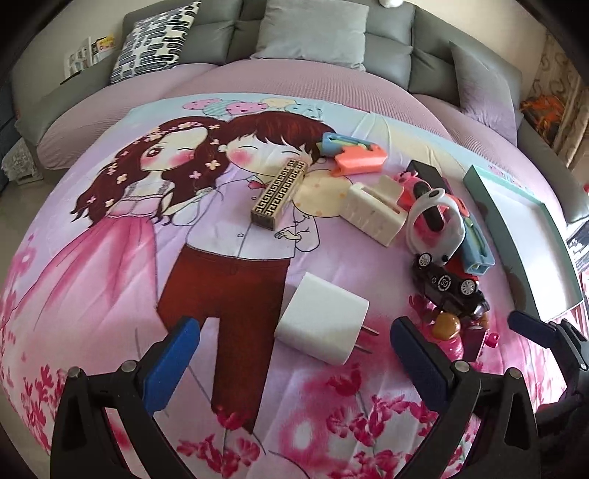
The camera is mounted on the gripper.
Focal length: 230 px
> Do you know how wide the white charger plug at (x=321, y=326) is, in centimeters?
4.2 cm
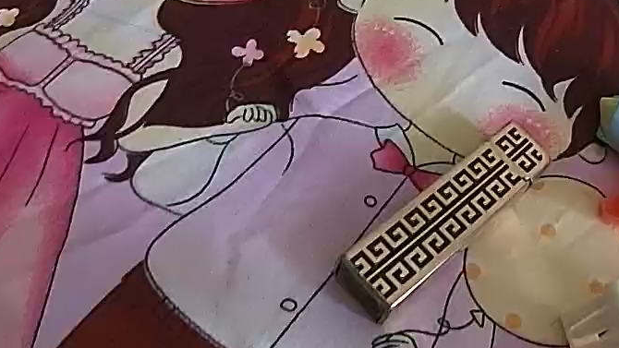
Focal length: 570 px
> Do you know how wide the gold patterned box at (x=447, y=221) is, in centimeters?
2.0 cm
